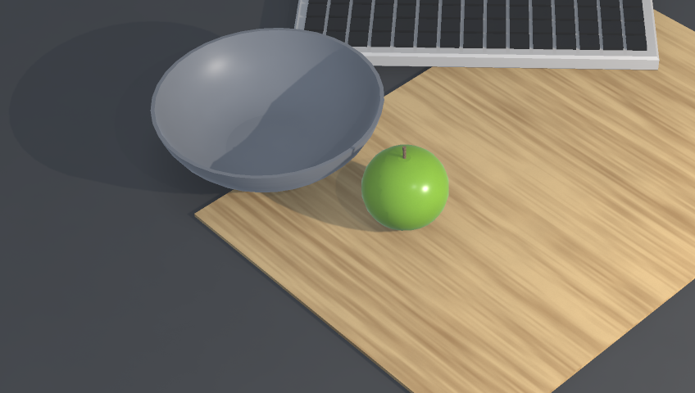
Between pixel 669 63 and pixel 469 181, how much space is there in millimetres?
218

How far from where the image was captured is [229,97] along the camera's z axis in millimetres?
1225

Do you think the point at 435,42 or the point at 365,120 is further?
the point at 435,42

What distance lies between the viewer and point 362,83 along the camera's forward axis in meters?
1.196

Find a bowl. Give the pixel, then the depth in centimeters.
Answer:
[267, 108], 122.5 centimeters

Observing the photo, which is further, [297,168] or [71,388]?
[297,168]

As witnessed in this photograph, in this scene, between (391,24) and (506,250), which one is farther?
(391,24)

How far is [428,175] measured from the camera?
3.575ft

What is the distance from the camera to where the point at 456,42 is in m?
1.257

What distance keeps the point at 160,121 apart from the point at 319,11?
204 millimetres

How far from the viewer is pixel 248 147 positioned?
1193 millimetres

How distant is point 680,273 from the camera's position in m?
1.083

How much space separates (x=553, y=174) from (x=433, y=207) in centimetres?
11.9

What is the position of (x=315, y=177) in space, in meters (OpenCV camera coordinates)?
(-0.023, -0.014, 1.116)

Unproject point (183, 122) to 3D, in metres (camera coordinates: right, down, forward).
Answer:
(-0.127, -0.058, 1.193)

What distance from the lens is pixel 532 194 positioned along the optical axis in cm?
114.8

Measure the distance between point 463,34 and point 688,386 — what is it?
1.271ft

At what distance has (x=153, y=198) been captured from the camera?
1166 mm
